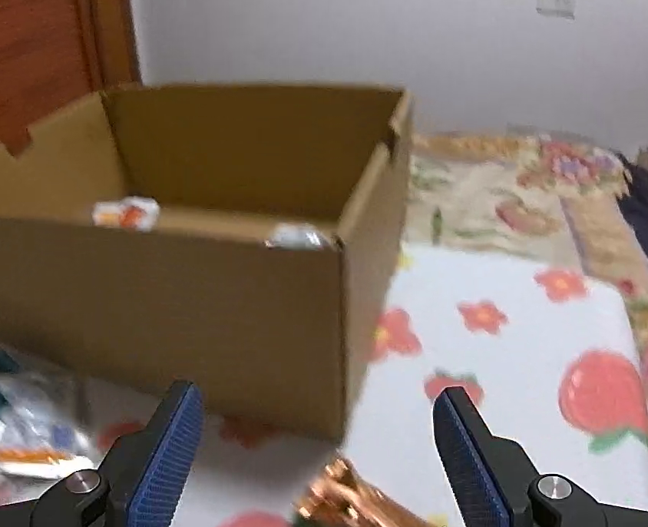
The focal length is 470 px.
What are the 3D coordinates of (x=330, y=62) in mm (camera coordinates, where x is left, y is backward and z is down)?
(-31, -1987, -900)

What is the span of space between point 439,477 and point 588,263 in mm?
745

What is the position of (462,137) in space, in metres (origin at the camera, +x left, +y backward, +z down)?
(-0.393, -1.269, -0.359)

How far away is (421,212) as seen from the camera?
97.3 centimetres

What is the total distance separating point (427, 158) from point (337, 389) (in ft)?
3.58

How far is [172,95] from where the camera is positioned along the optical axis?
398 millimetres

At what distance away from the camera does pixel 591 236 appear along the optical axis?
882 millimetres

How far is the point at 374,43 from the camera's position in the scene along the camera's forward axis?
1.89 m

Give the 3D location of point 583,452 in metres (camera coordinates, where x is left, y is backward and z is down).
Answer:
(-0.141, -0.214, 0.101)

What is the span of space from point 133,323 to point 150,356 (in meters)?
0.02

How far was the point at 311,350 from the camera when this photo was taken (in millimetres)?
195

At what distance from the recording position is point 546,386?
0.26 meters

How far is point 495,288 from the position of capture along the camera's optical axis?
334 mm

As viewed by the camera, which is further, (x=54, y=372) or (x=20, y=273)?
(x=54, y=372)

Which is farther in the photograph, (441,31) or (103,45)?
(441,31)

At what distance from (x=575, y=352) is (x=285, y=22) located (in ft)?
6.64

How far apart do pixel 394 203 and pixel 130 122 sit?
11.37 inches

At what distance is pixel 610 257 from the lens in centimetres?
81.3

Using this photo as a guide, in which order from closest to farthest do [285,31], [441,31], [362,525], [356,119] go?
[362,525] < [356,119] < [441,31] < [285,31]

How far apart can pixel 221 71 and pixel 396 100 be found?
2022 millimetres

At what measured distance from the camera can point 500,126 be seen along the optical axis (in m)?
1.96

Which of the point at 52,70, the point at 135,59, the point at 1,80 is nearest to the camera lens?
the point at 1,80

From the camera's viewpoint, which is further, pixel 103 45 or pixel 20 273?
pixel 103 45
